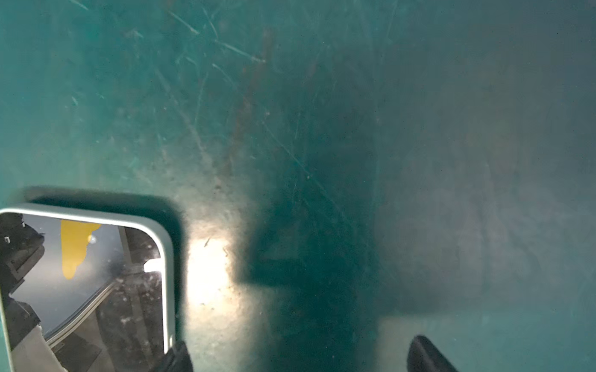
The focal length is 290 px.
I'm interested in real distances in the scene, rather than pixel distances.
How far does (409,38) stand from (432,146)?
1.43 inches

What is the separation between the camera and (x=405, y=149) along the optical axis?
0.352 ft

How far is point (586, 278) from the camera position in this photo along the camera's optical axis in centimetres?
11.5

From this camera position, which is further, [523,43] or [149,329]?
[149,329]

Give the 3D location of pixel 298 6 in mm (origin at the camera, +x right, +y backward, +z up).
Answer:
(0, -99, 57)

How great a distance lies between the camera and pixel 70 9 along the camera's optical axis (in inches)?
3.97

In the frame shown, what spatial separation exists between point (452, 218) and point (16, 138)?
0.565 ft

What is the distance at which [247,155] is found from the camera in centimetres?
10.9

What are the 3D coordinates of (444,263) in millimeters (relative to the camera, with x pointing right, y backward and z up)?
(58, -115, -29)

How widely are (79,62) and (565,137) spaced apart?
17.8 centimetres

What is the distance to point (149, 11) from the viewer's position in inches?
3.95

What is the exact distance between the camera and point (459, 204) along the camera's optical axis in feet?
0.363

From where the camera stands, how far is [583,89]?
0.102 meters

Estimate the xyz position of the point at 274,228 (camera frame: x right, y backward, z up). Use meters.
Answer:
(-0.009, -0.114, -0.016)

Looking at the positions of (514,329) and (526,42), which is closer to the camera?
(526,42)

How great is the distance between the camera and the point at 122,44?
0.103 m

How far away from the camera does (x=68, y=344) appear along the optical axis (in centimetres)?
12.4

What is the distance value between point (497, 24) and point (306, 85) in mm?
67

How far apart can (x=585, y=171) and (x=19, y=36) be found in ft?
0.696

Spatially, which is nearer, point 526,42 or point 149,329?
point 526,42

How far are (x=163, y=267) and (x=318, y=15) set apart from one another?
4.15 inches
